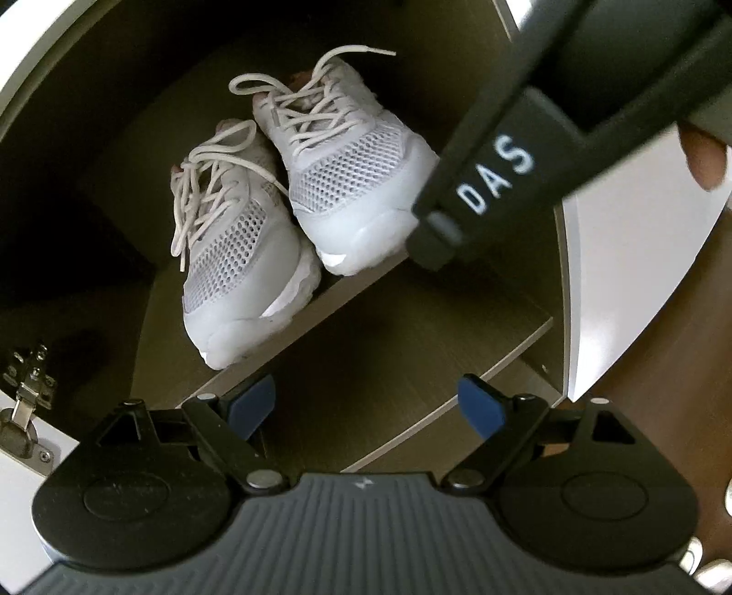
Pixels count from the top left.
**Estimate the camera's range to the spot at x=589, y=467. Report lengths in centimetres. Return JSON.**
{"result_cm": 5.6}

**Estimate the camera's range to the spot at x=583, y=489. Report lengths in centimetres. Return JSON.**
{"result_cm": 5.1}

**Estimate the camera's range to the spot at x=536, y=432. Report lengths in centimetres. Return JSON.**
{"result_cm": 8.2}

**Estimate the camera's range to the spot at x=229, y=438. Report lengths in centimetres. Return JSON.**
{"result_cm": 7.7}

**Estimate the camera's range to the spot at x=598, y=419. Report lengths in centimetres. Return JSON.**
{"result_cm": 7.9}

